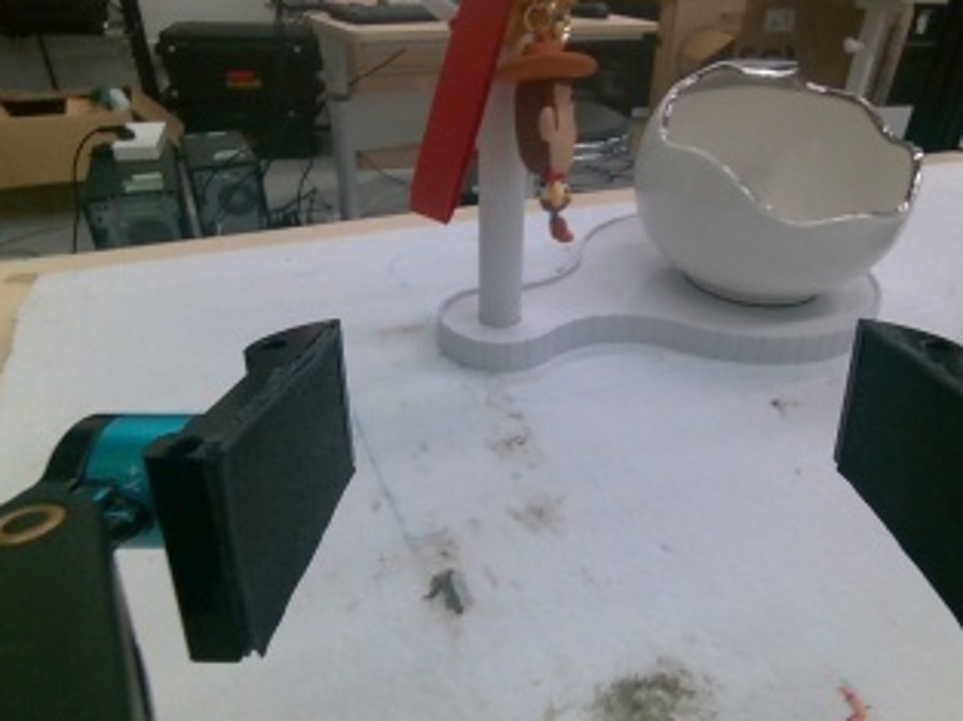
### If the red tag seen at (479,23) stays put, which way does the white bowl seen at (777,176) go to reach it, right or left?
Left

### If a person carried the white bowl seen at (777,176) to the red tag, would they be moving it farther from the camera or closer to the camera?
Closer

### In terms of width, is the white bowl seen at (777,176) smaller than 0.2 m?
Yes

